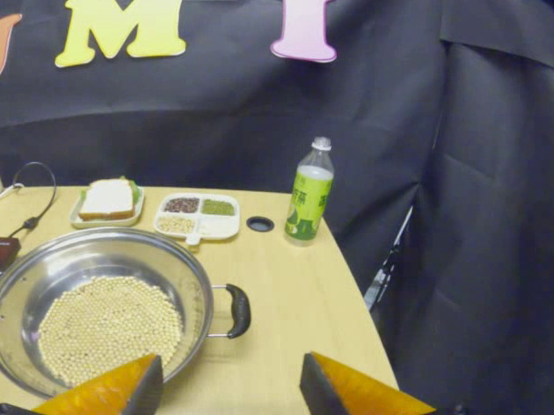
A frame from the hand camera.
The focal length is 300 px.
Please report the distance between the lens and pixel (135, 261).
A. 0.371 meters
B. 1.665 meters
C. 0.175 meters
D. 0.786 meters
A
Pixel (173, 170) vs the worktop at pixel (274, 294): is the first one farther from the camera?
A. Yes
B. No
A
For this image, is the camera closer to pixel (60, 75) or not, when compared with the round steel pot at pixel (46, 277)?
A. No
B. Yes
A
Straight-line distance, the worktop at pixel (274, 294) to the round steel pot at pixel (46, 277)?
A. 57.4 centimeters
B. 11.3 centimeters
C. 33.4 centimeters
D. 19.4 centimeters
C
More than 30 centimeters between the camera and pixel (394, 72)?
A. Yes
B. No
A
